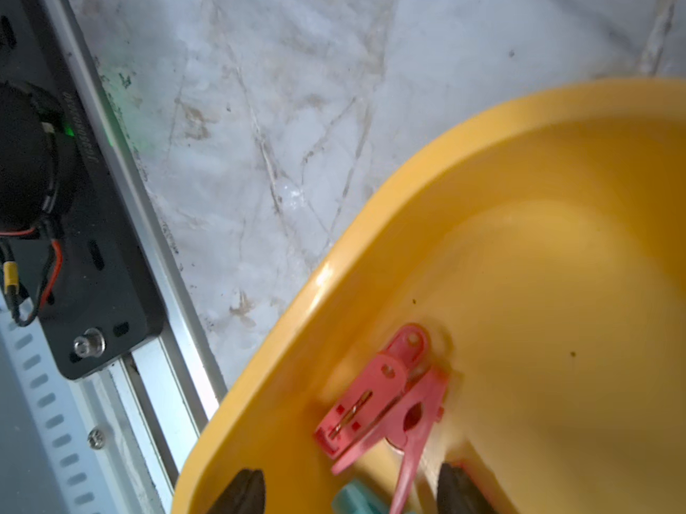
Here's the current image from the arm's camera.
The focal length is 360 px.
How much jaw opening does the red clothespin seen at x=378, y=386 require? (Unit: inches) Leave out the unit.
0.6
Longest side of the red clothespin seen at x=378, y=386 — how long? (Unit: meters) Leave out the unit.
0.057
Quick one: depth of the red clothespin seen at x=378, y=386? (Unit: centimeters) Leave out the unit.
12.6
